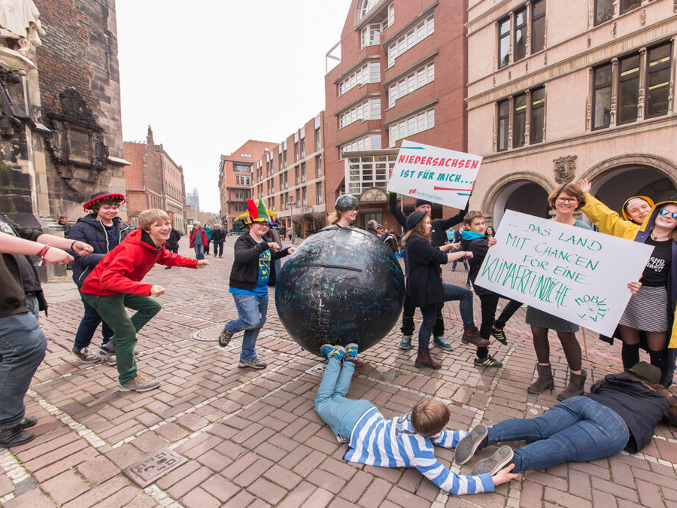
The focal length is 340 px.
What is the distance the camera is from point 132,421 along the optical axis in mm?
3097

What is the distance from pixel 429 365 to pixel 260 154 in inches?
3113

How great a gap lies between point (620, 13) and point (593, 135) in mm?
4417

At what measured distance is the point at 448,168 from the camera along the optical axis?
204 inches

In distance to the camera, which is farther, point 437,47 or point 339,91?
point 339,91

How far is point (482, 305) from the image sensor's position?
4539 millimetres

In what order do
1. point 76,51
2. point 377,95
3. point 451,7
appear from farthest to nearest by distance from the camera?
point 377,95
point 451,7
point 76,51

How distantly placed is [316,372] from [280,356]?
0.76 m

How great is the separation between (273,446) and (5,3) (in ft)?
44.5

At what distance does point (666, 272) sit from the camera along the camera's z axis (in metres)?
3.12

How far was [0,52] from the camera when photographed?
908 cm

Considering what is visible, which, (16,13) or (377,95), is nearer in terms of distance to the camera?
(16,13)

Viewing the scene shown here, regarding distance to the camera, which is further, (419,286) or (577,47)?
(577,47)

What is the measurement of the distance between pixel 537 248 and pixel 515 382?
1.52 m

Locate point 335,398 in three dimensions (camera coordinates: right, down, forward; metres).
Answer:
(-0.03, 1.28, 3.00)

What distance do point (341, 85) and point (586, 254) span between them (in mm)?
30847

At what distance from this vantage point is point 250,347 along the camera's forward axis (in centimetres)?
418

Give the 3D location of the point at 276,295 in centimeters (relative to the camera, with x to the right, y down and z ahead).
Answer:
(-65, 44, 361)

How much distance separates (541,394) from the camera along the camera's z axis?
3527 millimetres

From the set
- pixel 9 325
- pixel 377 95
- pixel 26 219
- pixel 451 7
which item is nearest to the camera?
pixel 9 325

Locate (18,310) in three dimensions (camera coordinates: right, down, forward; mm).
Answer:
(-2531, 447, 2724)

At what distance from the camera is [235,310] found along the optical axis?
287 inches

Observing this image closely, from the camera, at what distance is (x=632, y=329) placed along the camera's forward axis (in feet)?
11.2
